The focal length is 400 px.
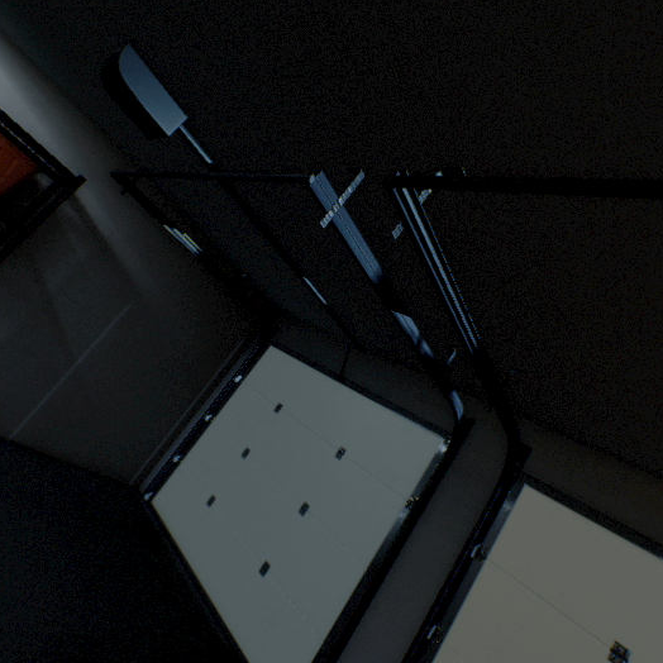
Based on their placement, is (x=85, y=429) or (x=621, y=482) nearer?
(x=621, y=482)

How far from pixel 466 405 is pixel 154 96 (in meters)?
2.85

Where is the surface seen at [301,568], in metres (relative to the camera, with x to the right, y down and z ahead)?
(-0.22, 1.74, 3.04)

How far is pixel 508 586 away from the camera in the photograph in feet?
7.92

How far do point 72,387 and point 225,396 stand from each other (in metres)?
1.48

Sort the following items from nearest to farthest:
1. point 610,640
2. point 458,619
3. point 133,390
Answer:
point 610,640 → point 458,619 → point 133,390

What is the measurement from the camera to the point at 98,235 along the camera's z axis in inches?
135

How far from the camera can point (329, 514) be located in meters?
3.17

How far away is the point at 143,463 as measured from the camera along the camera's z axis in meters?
4.35

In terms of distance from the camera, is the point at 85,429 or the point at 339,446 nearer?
the point at 339,446

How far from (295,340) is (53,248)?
239 centimetres

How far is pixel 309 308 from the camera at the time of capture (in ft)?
12.8

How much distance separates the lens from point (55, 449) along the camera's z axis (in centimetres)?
370

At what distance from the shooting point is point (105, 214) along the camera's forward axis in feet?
11.2

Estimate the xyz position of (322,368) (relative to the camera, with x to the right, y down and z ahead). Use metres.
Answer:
(-0.10, 0.37, 4.04)

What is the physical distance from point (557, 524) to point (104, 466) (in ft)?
13.0

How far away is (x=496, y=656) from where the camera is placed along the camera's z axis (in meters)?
2.27

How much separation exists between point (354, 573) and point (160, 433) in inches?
102

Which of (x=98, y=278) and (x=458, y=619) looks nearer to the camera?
(x=458, y=619)

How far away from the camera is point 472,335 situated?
1793 millimetres

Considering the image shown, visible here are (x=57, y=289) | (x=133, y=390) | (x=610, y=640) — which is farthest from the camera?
(x=133, y=390)

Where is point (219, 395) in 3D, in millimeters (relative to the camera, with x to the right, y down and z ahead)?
(-1243, 700, 4467)

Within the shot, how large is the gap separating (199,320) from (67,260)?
1.35m
